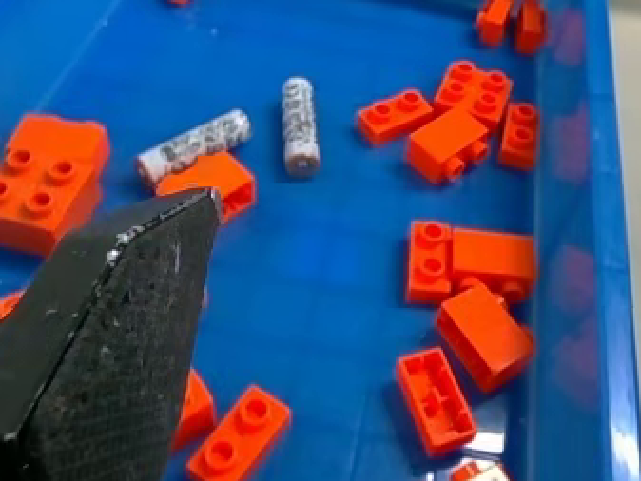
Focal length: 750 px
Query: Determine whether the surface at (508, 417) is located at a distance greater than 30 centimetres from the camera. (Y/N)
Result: N
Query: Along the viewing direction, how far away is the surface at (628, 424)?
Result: approximately 18.8 centimetres
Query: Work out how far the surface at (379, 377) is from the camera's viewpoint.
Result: approximately 24.7 centimetres
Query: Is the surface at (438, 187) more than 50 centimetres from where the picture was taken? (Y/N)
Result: N
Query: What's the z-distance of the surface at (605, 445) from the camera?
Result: approximately 18.6 centimetres
